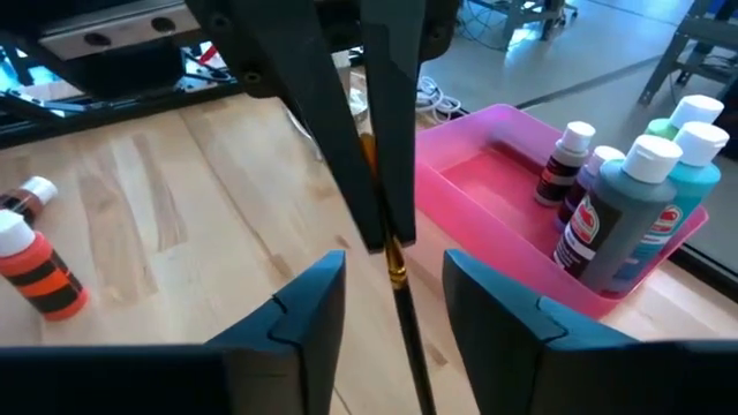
Query: Could you check whether the gripper is right or left of the larger blue bottle located at (700, 138) in this image?
Result: Left.
Query: Please indicate whether the robot's gripper is to the left or right of the small dark brown bottle located at (24, 201) in the image.
Result: Right.
Query: Moving the larger blue bottle located at (700, 138) toward the small dark brown bottle located at (24, 201): up or down, as seen in the picture?
Result: Down.
Query: If the gripper were moved 0.1 meters forward, would its fingertips stop short of the larger blue bottle located at (700, 138)?
Result: Yes.
